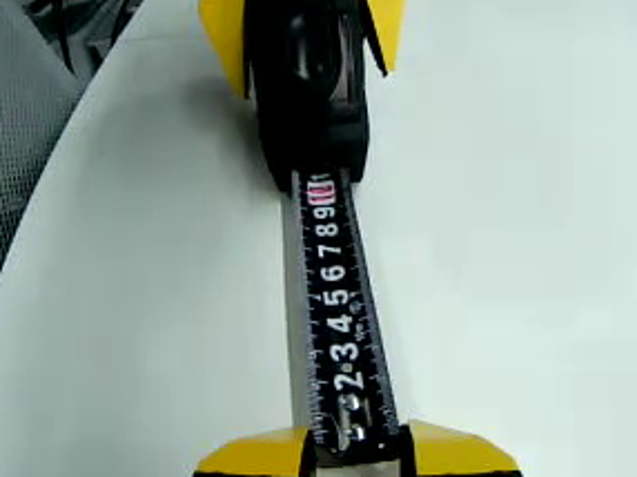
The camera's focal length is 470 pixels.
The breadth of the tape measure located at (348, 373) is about 2.1 cm.
